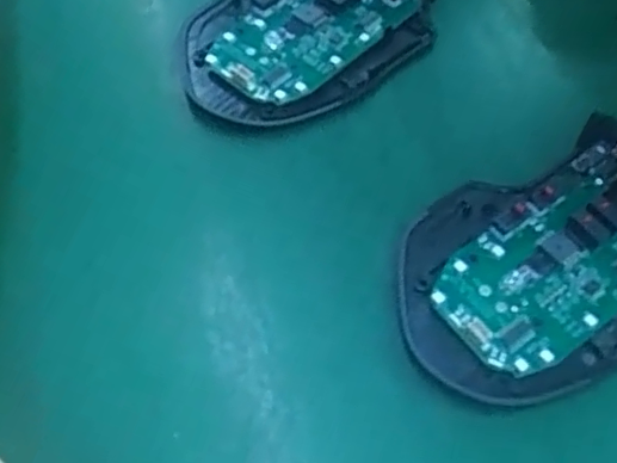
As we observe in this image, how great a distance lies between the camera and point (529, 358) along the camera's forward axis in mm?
200

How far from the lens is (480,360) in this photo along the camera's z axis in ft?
0.66

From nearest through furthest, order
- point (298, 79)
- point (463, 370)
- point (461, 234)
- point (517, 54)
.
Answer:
point (463, 370), point (461, 234), point (298, 79), point (517, 54)

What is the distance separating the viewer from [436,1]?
0.29 m

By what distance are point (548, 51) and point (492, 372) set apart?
18.1 centimetres

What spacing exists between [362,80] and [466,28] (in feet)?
0.22

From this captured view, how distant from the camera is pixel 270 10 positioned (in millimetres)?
269

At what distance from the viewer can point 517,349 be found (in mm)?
201

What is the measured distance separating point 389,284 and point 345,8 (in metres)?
0.12

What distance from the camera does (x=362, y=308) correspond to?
228 millimetres

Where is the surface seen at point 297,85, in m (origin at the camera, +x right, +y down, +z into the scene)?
(-0.004, -0.053, 0.252)

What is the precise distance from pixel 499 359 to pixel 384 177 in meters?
0.08

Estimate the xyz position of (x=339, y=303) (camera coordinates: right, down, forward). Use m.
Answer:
(0.011, 0.025, 0.240)

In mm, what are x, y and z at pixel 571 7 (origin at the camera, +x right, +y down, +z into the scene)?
(124, -105, 322)

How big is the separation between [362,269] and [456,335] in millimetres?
42

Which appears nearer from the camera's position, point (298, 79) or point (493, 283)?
point (493, 283)

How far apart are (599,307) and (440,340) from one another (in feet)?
0.17

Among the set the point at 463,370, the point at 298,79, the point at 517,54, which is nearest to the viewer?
the point at 463,370

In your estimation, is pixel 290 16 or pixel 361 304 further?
pixel 290 16

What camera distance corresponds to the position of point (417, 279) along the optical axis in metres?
0.22

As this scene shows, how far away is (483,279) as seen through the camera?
0.21 metres

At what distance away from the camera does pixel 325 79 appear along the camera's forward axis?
260 millimetres

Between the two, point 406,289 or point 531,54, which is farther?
point 531,54
